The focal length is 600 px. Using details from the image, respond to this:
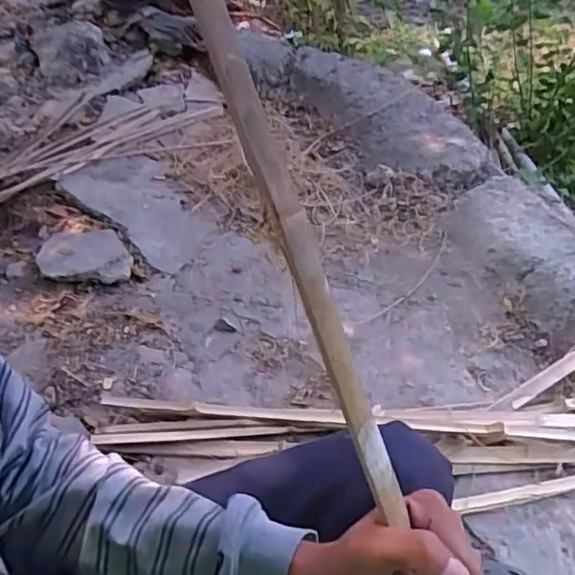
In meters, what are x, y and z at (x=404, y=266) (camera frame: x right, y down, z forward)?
(0.297, -0.053, 1.526)

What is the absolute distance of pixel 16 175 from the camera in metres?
1.64

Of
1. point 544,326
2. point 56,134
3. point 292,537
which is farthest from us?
point 56,134

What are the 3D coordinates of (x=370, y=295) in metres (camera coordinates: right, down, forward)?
(0.197, 0.019, 1.438)

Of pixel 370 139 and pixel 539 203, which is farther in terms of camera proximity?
pixel 370 139

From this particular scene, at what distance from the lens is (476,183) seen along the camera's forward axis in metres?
1.74

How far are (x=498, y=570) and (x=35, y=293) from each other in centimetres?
112.1

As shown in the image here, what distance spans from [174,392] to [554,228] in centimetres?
100.6

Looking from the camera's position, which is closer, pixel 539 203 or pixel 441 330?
pixel 441 330

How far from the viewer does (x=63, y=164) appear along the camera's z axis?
1.68 metres

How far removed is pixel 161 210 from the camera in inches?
65.22

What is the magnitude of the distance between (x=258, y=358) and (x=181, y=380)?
0.555ft

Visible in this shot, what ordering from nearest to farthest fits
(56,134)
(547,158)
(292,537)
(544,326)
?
(292,537) → (544,326) → (56,134) → (547,158)

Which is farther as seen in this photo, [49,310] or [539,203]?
[539,203]

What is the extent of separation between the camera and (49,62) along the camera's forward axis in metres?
2.13

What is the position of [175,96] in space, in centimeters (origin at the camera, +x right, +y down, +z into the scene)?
(-38.4, -65.2, 205.9)

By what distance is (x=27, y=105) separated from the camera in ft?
6.79

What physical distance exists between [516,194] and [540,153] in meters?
0.79

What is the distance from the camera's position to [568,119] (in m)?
2.35

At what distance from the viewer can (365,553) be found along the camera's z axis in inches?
12.67

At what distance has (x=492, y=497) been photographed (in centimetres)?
105.6

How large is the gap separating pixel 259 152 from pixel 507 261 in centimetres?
133.1

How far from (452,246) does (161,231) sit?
2.492 ft
